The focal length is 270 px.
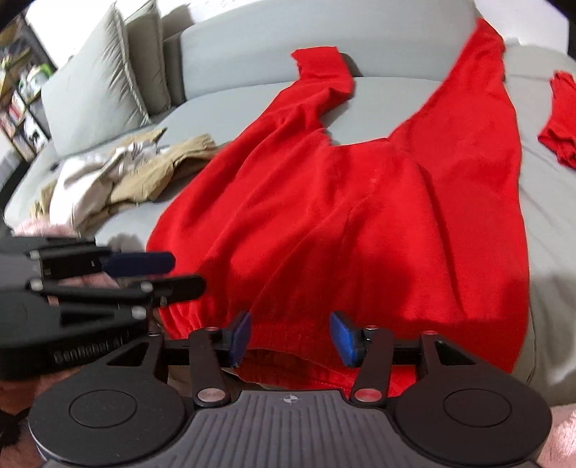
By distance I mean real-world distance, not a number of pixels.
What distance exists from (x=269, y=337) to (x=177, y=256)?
122 millimetres

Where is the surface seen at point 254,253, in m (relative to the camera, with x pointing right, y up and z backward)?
(-0.028, -0.003, -0.199)

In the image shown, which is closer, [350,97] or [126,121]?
[350,97]

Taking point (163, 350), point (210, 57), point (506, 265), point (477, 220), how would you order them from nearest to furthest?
point (163, 350)
point (506, 265)
point (477, 220)
point (210, 57)

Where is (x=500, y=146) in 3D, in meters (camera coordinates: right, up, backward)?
(0.261, 0.128, -0.240)

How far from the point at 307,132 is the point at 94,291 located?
31.5 cm

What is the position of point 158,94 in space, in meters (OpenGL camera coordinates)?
(-0.446, 0.516, -0.699)

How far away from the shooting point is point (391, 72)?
472mm

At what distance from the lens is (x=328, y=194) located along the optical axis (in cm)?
22.2

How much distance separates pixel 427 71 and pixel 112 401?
0.667 m

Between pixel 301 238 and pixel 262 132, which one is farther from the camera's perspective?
pixel 262 132

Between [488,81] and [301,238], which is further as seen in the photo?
[488,81]

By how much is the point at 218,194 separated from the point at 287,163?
8.1cm

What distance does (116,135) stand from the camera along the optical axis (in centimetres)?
70.2

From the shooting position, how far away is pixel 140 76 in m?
0.632

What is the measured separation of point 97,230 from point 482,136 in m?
0.560

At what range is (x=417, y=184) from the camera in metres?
0.212

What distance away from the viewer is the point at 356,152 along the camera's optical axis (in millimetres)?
252

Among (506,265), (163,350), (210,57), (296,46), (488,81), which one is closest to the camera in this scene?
(163,350)

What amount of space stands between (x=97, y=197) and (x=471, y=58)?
70.3cm

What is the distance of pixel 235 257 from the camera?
20.1 cm

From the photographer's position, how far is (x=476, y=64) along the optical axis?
1.077 ft

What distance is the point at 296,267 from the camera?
177mm
